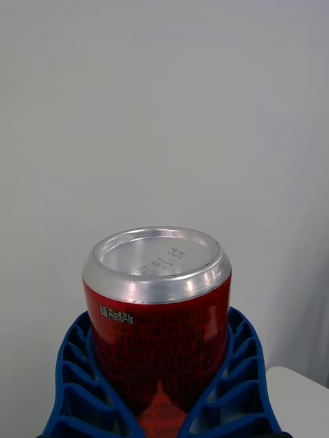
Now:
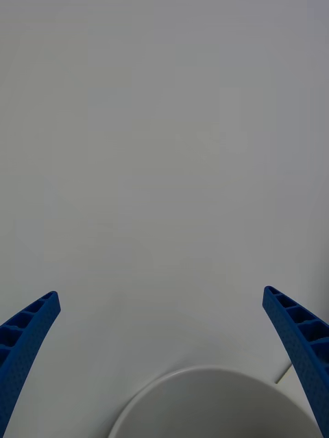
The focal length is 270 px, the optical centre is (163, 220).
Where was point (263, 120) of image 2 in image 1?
[220, 131]
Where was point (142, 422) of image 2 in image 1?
out of view
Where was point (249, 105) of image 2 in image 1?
[205, 114]
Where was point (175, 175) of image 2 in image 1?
[118, 178]
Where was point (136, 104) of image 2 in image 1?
[71, 91]
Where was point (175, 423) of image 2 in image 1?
out of view
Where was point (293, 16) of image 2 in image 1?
[251, 34]
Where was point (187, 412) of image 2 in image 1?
out of view
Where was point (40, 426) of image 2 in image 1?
out of view
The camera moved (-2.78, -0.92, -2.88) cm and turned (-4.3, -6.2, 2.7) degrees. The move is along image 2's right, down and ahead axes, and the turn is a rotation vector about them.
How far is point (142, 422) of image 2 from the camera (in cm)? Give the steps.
Same point in image 1: out of view, so can't triangulate
Depth ≈ 27.8 cm
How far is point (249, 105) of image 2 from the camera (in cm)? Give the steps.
Same point in image 1: (205, 114)
Lens distortion: small
With the camera's turn undone = (205, 114) rotated by (4.3, 6.2, -2.7) degrees = (232, 84)
Disparity in y = 84 − 105 = -21 px
Pixels from centre = 84 − 220 = -136 px
Depth = (focal length × move down − pixels from centre × move ahead) ÷ disparity = (270 × (-0.92) − (-136) × (-2.88)) ÷ (-21) = (-248.4 − 391.68) ÷ (-21) = -640.08 ÷ (-21) = 30.5 cm
